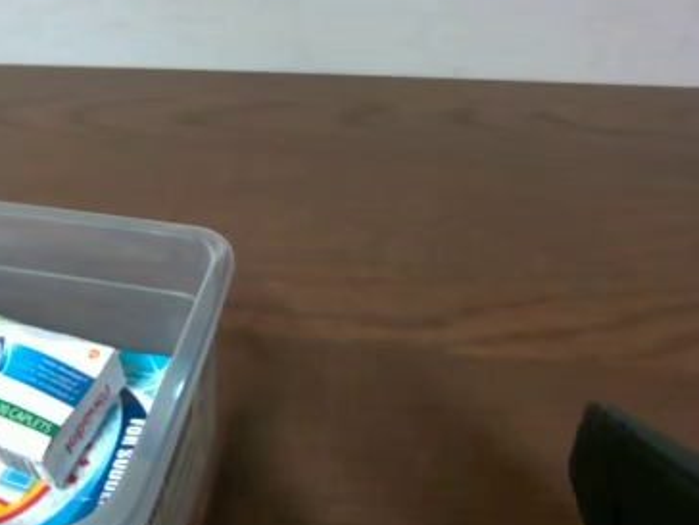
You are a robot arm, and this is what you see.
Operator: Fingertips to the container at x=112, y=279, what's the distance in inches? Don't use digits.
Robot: Eight inches.
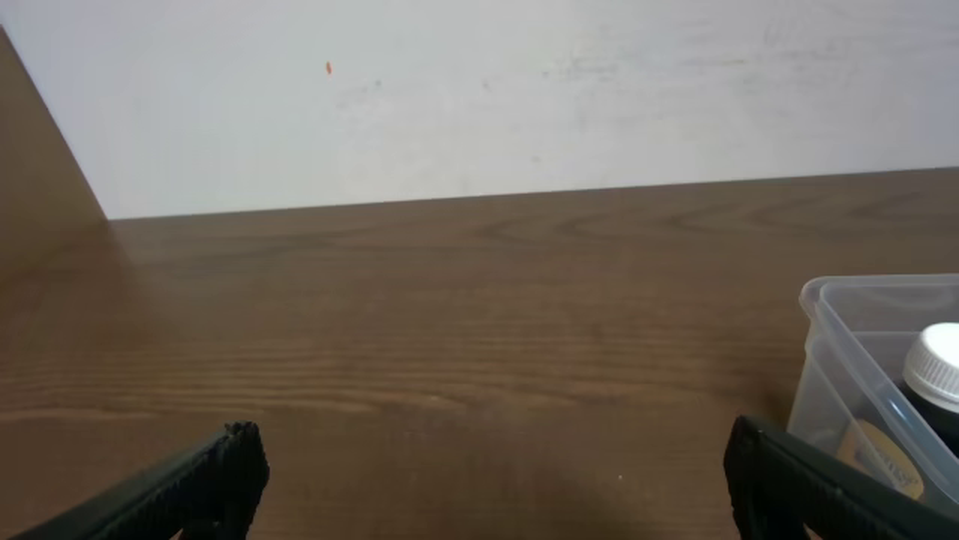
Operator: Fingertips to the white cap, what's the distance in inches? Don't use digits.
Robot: Seven inches.
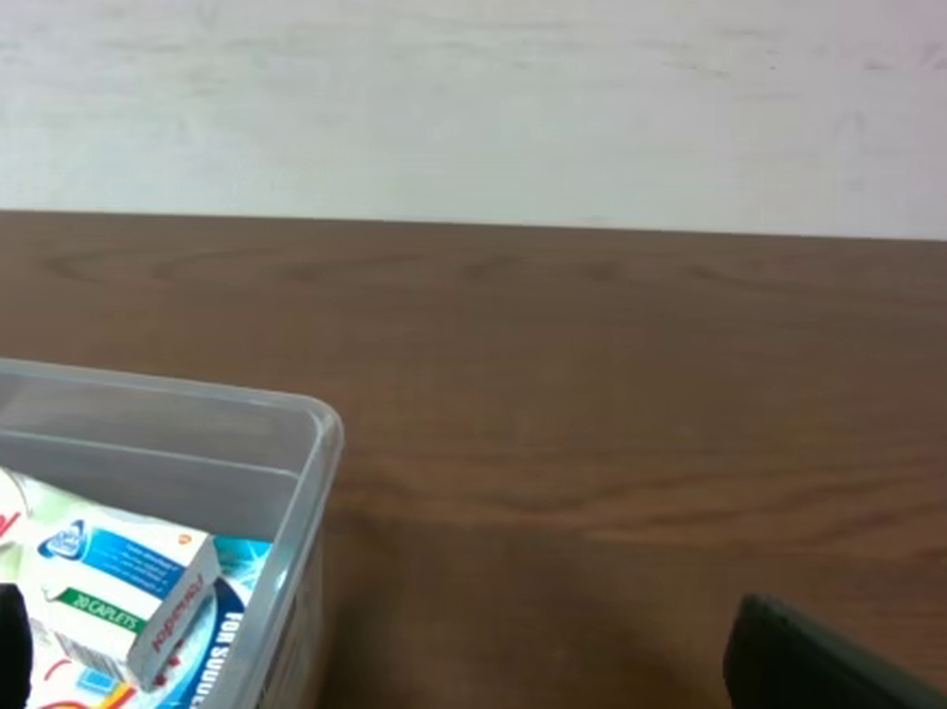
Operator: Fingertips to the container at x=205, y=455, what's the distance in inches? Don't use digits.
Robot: Eight inches.
